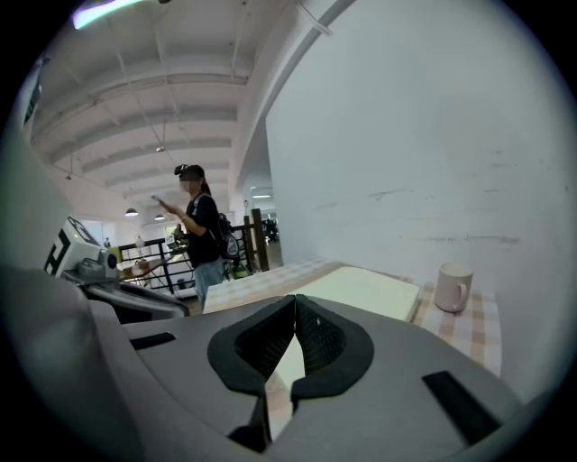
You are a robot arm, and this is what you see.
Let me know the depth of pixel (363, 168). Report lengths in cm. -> The camera is 45.4 centimeters from pixel (363, 168).
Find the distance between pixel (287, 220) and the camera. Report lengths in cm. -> Looks like 111.0 centimeters.
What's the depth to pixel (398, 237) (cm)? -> Its depth is about 38.5 centimeters.
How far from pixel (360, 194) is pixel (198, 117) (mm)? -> Around 3803 millimeters, point to point.
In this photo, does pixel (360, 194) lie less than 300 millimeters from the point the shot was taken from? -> no
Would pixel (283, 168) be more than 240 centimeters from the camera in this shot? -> no
